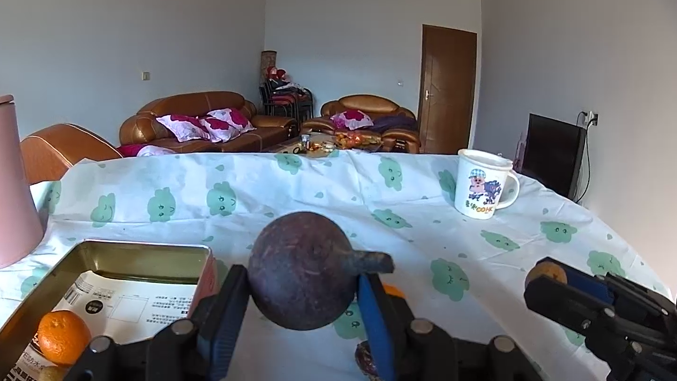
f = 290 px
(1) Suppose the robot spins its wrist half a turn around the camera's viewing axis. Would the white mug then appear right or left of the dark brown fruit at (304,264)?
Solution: left
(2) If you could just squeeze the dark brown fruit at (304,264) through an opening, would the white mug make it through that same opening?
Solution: no
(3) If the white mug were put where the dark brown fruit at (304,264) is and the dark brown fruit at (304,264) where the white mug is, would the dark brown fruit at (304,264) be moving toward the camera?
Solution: no
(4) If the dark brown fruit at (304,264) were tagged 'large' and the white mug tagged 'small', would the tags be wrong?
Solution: yes
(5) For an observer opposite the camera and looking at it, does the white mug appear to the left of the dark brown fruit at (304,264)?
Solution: yes
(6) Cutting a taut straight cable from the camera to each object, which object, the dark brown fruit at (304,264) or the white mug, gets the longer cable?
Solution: the white mug
